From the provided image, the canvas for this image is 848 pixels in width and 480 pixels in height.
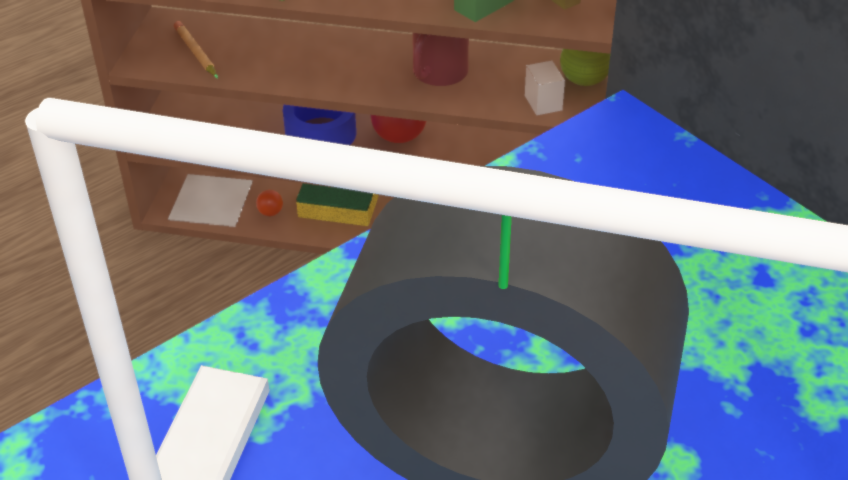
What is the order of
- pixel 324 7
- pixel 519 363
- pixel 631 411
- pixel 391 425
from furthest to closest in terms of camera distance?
pixel 324 7 → pixel 519 363 → pixel 391 425 → pixel 631 411

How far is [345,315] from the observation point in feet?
1.207

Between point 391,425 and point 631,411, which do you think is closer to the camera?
point 631,411

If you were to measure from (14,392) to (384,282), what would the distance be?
1492 millimetres

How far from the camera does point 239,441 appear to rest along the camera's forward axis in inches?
20.03

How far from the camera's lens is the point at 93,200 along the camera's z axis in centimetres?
201.1

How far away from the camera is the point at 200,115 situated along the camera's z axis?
75.40 inches

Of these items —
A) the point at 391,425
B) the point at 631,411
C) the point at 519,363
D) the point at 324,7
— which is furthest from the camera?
the point at 324,7

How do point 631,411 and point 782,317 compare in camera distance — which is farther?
point 782,317

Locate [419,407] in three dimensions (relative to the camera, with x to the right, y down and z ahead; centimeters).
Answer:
(-0.1, 5.5, 41.4)

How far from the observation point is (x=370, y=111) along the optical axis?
5.599ft

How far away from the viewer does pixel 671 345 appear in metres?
0.369

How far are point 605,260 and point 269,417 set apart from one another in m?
0.219

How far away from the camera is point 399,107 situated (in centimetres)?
169.7

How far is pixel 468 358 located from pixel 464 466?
43mm

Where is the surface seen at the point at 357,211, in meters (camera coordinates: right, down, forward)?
(-0.101, -0.043, 1.920)

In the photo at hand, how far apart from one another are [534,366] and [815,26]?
0.197m

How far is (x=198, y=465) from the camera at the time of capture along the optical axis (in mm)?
498

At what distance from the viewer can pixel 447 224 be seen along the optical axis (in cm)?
36.2

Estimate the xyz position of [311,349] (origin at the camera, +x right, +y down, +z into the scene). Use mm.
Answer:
(-50, 48, 557)

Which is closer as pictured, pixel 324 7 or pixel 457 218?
pixel 457 218

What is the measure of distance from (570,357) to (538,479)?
0.157 metres

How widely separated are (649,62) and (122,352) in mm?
361
